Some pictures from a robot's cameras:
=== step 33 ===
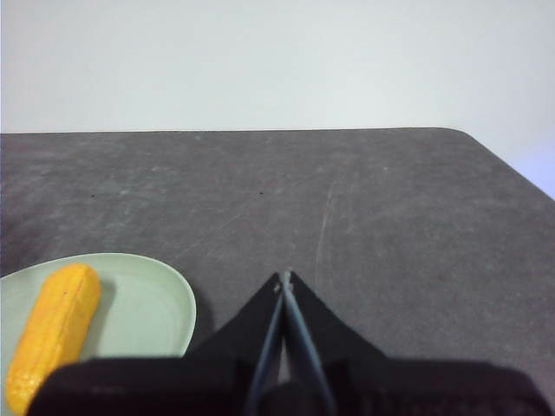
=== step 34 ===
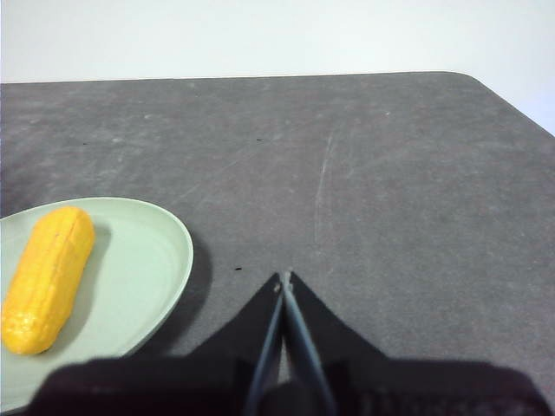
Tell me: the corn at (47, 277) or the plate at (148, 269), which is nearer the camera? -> The corn
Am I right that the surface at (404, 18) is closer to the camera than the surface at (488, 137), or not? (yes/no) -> No
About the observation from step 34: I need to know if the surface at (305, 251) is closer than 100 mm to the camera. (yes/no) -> No
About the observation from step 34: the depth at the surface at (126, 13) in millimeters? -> Approx. 687 mm
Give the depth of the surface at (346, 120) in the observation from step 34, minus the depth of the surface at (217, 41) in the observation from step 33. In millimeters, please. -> -146 mm
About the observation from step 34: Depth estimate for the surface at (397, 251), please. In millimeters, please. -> Approx. 323 mm
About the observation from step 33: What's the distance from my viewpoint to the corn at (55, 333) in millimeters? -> Approx. 261 mm
